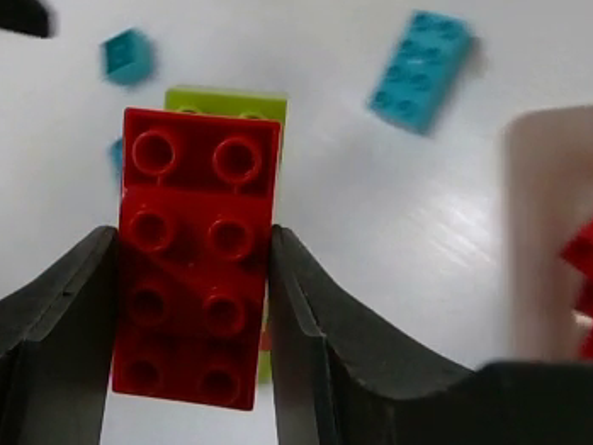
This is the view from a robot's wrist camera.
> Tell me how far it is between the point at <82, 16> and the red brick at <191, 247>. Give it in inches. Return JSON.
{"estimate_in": 18.1}
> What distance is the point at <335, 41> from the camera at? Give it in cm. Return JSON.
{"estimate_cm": 41.9}
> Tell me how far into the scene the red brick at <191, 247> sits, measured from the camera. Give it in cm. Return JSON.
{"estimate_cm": 13.8}
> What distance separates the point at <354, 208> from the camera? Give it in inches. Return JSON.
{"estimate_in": 15.5}
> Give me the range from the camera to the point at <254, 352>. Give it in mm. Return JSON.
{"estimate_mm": 141}
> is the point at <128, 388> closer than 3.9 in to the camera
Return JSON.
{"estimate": false}
